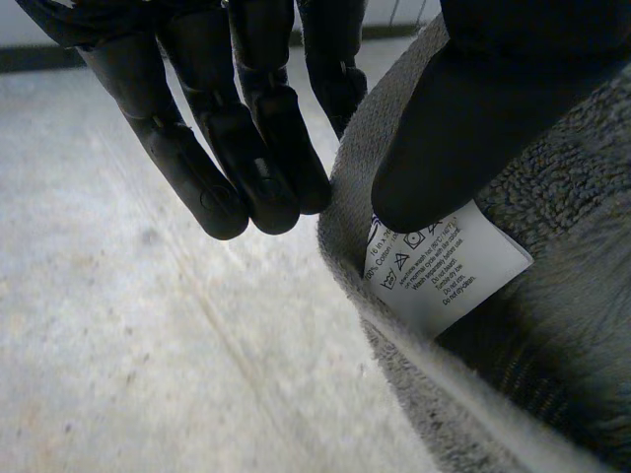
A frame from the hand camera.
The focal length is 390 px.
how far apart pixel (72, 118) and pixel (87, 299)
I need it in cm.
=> Approximately 56.9cm.
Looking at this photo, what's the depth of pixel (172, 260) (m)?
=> Approximately 0.794m.
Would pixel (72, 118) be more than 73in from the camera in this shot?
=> No.
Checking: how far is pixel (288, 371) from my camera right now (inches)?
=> Approximately 27.5in.
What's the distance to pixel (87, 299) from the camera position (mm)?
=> Approximately 705mm.
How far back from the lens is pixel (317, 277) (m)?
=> Approximately 0.850m.
